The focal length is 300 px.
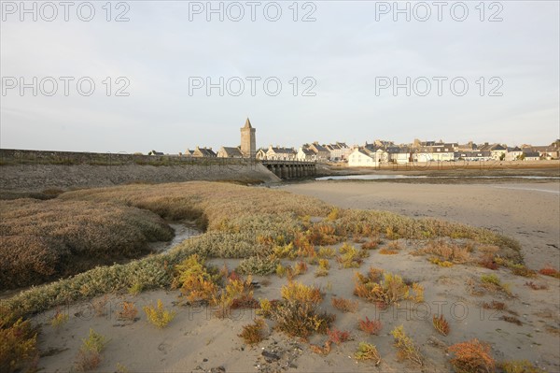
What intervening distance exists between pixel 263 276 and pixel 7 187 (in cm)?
3476

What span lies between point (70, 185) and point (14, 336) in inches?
1481

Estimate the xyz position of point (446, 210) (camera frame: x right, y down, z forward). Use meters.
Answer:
(11.92, 1.74, 21.75)

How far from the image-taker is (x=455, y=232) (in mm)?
12633

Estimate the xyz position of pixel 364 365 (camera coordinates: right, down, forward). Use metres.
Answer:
(1.23, 2.60, 4.44)

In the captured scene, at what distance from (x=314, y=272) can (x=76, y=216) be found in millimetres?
11912

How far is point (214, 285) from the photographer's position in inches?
265

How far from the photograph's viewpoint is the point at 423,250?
404 inches

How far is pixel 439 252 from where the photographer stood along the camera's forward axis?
9.93 meters

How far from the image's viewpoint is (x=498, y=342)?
16.7 ft

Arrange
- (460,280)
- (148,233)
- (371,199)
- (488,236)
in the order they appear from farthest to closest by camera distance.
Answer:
1. (371,199)
2. (148,233)
3. (488,236)
4. (460,280)

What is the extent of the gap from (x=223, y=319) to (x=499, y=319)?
5.33m

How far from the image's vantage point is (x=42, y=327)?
535 cm

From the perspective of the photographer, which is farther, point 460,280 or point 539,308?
point 460,280

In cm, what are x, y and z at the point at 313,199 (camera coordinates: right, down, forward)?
(257, 101, 2358)

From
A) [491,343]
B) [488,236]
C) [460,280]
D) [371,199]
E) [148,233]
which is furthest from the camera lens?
[371,199]

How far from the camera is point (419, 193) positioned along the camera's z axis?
31938mm

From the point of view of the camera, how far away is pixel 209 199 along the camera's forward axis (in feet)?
76.2

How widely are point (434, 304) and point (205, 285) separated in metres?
4.92

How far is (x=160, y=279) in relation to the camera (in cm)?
741

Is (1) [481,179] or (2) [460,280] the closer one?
(2) [460,280]

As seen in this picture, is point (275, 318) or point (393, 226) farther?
point (393, 226)

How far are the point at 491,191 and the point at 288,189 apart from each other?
2460 centimetres
